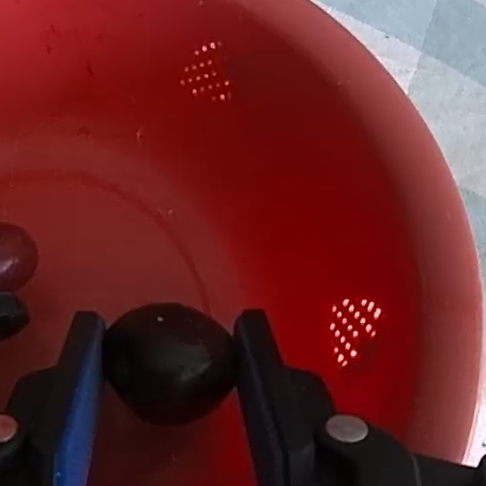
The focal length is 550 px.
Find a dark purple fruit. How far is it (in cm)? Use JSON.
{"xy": [166, 356], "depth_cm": 10.5}
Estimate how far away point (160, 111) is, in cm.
16.6
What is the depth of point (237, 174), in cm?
15.5
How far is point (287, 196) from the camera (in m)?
0.14
